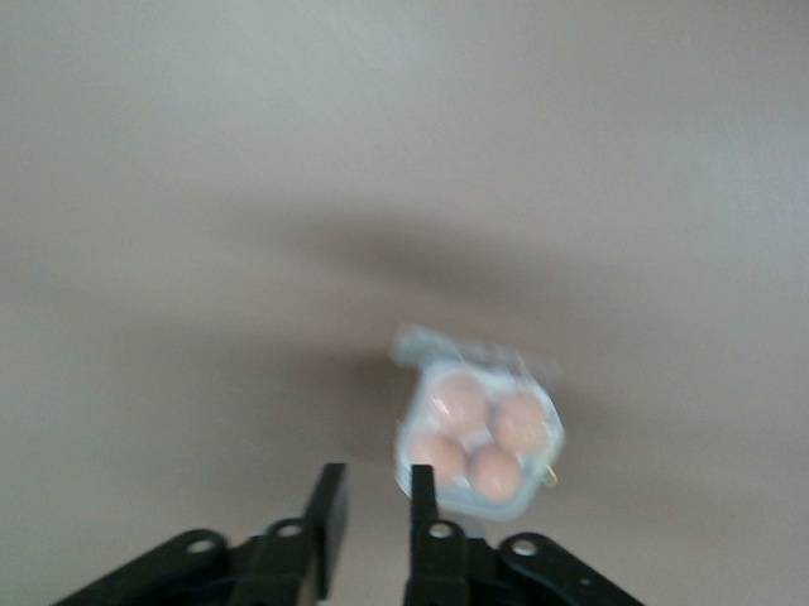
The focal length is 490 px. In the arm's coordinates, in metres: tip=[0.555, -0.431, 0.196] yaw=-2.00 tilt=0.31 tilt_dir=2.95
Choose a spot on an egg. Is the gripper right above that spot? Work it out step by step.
Egg: at (496, 474)
Going straight down, the gripper lands at: (371, 287)
Offset right in the picture ≈ 0.083 m
Offset up in the picture ≈ -0.127 m
Picture right, in the arm's axes = (cos(yaw), sin(yaw)) = (cos(-2.00), sin(-2.00)) = (-0.416, -0.909)
Picture up, in the arm's axes = (-sin(yaw), cos(yaw)) = (0.909, -0.416)
Move = offset right * picture right + offset up * picture up = 0.083 * (-0.416, -0.909) + (-0.127) * (0.909, -0.416) = (-0.150, -0.023) m
Goal = tip + move = (0.555, -0.431) + (-0.150, -0.023) = (0.405, -0.454) m
Length of the move = sqrt((-0.150)^2 + (-0.023)^2) = 0.152 m
Lined up (within 0.02 m)? 0.152 >= 0.02, so no
